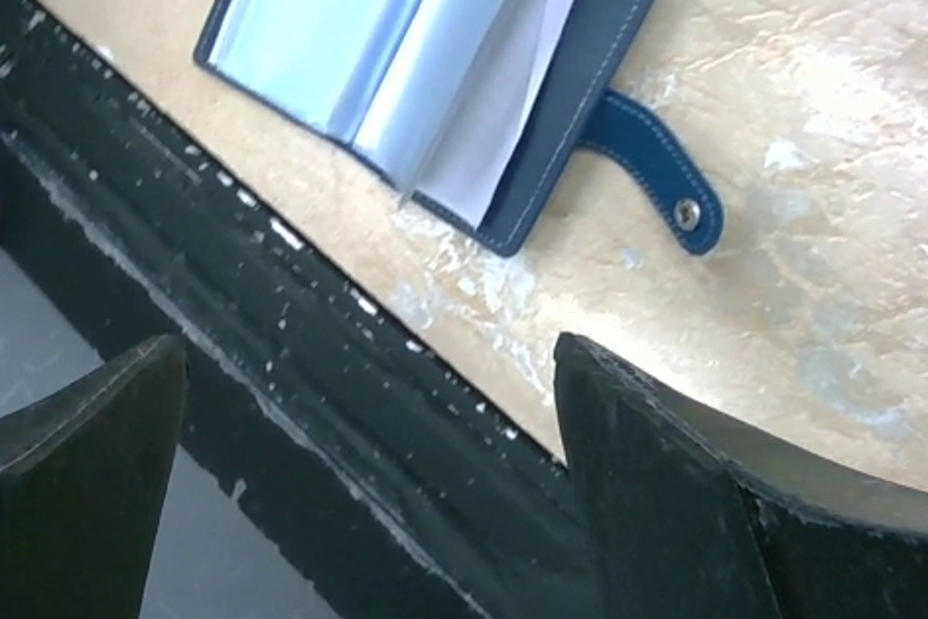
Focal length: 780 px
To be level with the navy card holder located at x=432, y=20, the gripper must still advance 5.7 inches.
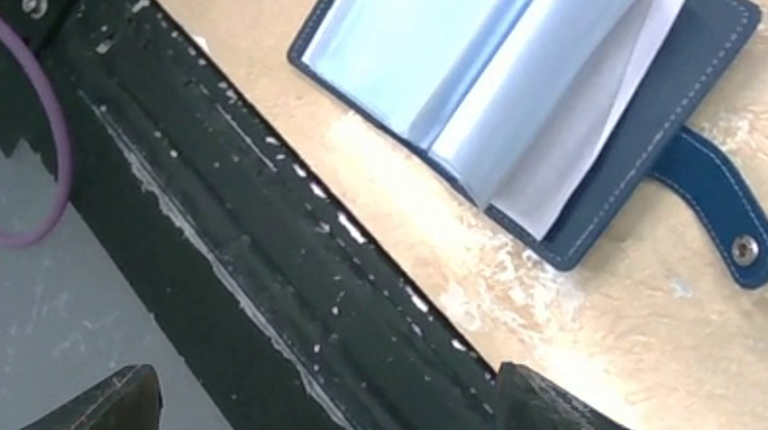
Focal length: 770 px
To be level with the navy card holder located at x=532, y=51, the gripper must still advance 6.2 inches.
